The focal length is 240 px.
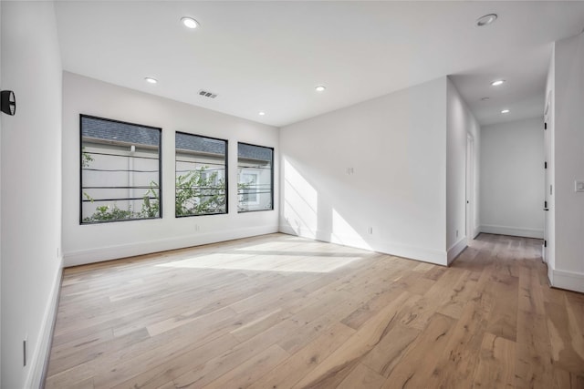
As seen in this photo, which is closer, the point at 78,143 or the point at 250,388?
the point at 250,388

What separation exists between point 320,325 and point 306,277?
1103 mm

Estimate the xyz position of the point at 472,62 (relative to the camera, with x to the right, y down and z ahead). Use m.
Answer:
(2.36, -1.73, 3.14)

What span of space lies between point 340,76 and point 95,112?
3762 millimetres

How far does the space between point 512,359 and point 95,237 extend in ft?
16.2

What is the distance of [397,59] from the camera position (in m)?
3.08

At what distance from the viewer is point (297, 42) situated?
8.95ft

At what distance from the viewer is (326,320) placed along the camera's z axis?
6.93ft

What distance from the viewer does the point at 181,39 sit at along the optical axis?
269 cm

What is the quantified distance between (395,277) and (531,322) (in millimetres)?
1275

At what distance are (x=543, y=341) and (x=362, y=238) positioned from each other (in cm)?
279

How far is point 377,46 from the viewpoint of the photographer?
2.79 metres

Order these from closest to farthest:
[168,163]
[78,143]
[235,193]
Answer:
1. [78,143]
2. [168,163]
3. [235,193]

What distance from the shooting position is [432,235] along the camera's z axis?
3.67 metres

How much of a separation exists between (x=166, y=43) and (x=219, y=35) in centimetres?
67

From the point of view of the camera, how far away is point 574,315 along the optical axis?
2.17 m

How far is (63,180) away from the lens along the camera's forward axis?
3395mm

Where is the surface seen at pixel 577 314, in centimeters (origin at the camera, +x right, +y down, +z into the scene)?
(260, 110, 218)

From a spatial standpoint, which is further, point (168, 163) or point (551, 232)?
point (168, 163)

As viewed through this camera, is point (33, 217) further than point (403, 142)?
No

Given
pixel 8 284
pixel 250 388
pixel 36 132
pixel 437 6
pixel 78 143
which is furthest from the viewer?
pixel 78 143

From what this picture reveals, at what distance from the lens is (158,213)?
4441 mm

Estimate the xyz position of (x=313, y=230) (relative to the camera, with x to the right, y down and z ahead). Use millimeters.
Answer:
(492, 816, 5500)
